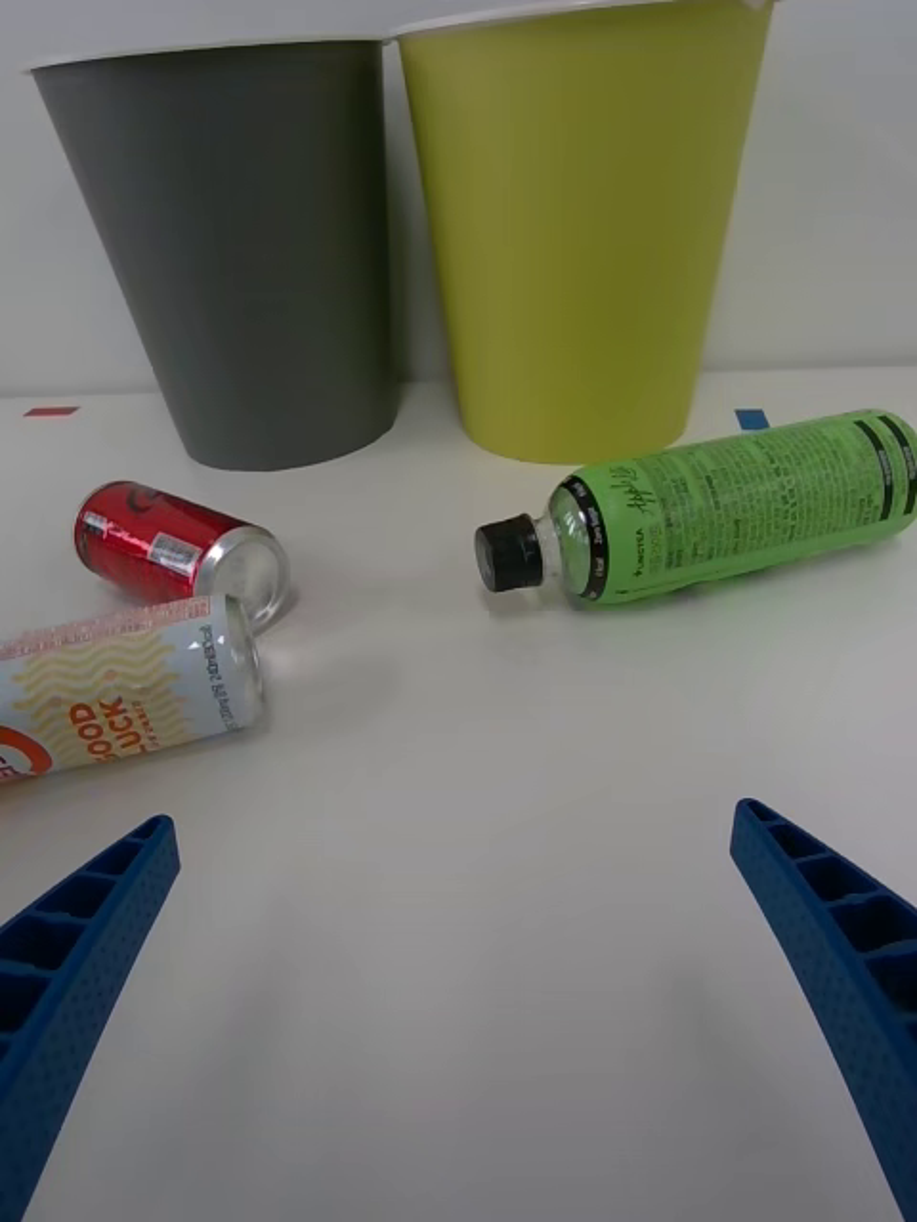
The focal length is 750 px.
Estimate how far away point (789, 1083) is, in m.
0.181
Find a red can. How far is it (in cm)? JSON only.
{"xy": [151, 545], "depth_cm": 33.8}
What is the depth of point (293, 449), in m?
0.497
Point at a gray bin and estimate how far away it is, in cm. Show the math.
Location: (249, 231)
Edge pixels: (206, 50), (234, 469)
Apparent span = √((234 − 206)² + (469 − 50)²) = 420 px
Physical span ≈ 23.1 cm
Distance = focal length × physical span ÷ apparent span = 750 × 23.1 ÷ 420 = 41.2 cm
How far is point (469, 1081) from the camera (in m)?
0.187
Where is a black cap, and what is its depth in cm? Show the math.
Location: (514, 554)
Edge pixels: (500, 521), (516, 586)
Apparent span = √((516 − 500)² + (586 − 521)²) = 67 px
Physical span ≈ 2.9 cm
Distance = focal length × physical span ÷ apparent span = 750 × 2.9 ÷ 67 = 32.5 cm
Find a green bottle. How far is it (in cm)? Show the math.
Location: (730, 506)
Edge pixels: (686, 447), (715, 580)
Apparent span = √((715 − 686)² + (580 − 447)²) = 136 px
Physical span ≈ 6.0 cm
Distance = focal length × physical span ÷ apparent span = 750 × 6.0 ÷ 136 = 33.1 cm
